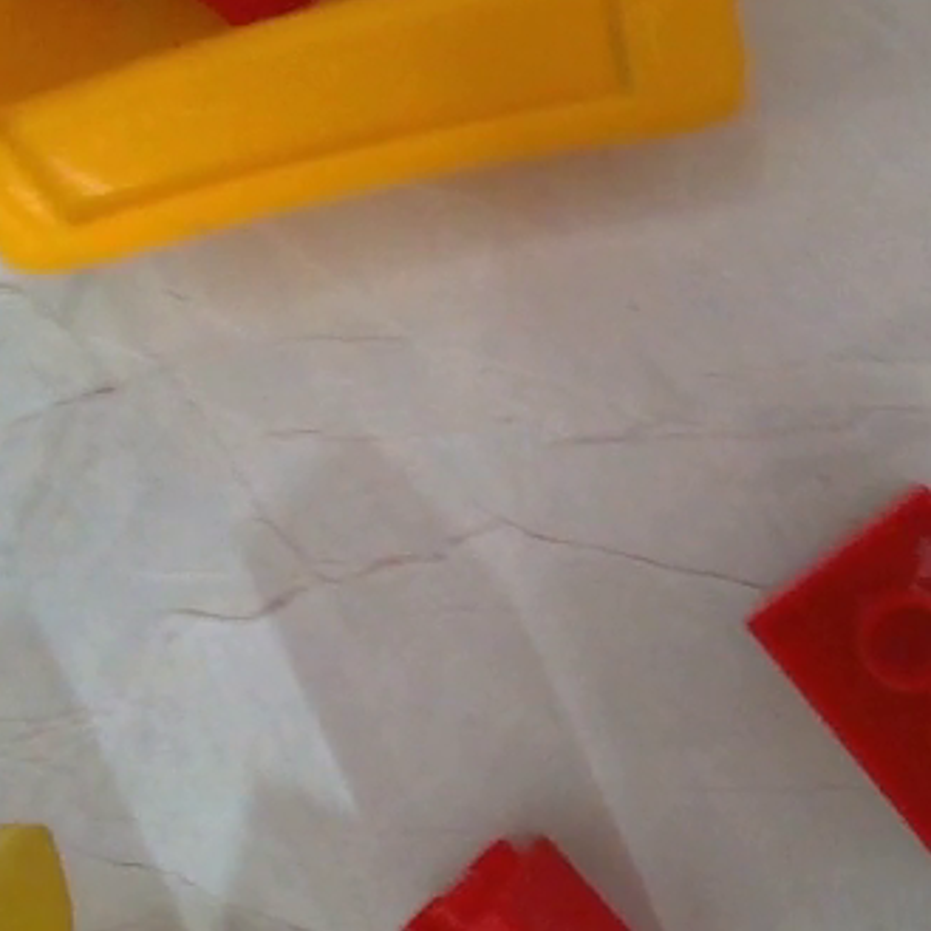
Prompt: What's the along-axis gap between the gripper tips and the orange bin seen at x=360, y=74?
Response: In the gripper's forward direction, the gap from the tips to the orange bin seen at x=360, y=74 measures 9.4 cm.

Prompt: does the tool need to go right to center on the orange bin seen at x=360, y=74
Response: Nope.

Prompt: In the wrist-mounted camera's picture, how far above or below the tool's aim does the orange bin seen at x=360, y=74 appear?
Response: To line the gripper up with the orange bin seen at x=360, y=74 in its own frame, it must move 5.2 cm up.

